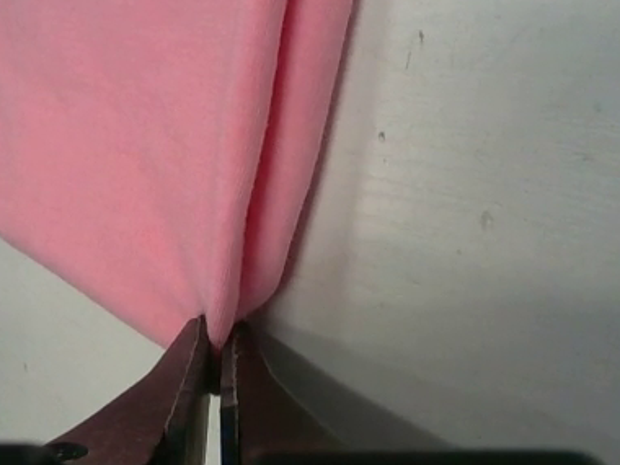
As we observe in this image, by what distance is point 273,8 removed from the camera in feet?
0.379

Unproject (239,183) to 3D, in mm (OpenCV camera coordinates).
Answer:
(-14, -10, 126)

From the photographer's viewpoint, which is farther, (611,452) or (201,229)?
(201,229)

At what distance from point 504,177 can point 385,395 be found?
0.048 meters

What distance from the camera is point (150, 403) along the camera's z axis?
0.303 ft

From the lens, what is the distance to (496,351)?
0.350 feet

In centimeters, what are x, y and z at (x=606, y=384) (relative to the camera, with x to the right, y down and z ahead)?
(4.3, 2.2, 9.6)

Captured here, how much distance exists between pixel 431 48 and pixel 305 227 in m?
0.042

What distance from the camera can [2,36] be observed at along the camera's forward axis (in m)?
0.189

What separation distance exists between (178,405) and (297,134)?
0.055 meters

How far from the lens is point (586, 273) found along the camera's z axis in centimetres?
9.6

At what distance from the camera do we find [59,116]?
0.576ft

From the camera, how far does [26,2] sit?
0.585 ft

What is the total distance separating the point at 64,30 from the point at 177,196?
0.061m

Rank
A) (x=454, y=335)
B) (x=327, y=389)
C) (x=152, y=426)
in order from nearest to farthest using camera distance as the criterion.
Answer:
(x=152, y=426), (x=454, y=335), (x=327, y=389)

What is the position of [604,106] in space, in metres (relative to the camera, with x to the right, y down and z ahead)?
(0.039, -0.017, 0.091)

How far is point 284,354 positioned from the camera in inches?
5.49

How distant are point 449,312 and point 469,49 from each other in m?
0.043

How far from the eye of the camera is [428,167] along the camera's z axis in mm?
110

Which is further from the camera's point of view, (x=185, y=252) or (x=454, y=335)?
(x=185, y=252)

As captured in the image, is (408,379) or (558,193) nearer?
(558,193)

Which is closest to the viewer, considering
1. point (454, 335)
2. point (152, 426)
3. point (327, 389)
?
point (152, 426)

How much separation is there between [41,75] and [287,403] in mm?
132
